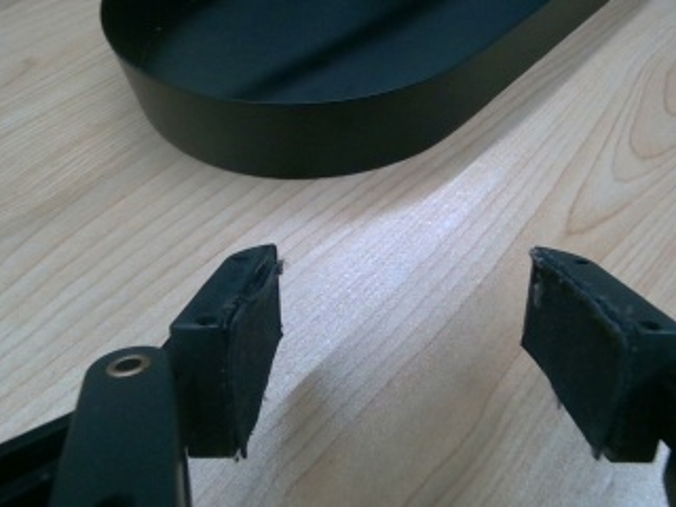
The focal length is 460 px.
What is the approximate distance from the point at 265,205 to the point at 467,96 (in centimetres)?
7.8

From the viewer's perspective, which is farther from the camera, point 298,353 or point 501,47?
point 501,47

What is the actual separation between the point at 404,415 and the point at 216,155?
10.2cm

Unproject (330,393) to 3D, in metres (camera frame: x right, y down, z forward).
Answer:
(-0.002, 0.035, 0.114)

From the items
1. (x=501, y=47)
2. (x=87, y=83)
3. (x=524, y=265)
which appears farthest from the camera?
(x=87, y=83)

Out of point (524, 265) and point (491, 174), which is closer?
point (524, 265)

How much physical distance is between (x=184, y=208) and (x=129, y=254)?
0.074 ft

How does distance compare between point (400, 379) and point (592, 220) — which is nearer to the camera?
point (400, 379)

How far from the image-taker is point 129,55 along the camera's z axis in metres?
0.18

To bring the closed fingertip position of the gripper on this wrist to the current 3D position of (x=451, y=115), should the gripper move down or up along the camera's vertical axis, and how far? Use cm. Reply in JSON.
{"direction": "up", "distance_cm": 5.4}

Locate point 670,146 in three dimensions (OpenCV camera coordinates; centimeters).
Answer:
(11.7, -3.7, 15.4)

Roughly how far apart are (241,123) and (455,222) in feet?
0.23

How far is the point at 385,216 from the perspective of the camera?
0.475 feet

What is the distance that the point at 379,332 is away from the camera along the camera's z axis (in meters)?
0.12

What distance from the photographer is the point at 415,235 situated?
0.14 metres

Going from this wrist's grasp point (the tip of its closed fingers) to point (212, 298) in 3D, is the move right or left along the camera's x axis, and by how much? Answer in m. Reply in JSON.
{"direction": "left", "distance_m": 0.037}

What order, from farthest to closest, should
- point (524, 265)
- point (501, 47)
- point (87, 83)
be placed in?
point (87, 83)
point (501, 47)
point (524, 265)

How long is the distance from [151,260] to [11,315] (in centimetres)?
4.0

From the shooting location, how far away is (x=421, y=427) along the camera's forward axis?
108 millimetres

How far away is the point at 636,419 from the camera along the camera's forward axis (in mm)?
65

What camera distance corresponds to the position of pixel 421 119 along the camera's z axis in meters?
0.15

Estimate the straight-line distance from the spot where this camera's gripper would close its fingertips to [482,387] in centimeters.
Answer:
3.4

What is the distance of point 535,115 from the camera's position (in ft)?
0.55

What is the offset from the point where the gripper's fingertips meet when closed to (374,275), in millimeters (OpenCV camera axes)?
(-5, 0, 21)

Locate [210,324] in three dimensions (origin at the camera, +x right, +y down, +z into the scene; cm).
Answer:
(-2.0, 1.1, 7.1)

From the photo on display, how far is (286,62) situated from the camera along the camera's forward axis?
19.2 cm

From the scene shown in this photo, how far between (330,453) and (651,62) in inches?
7.76
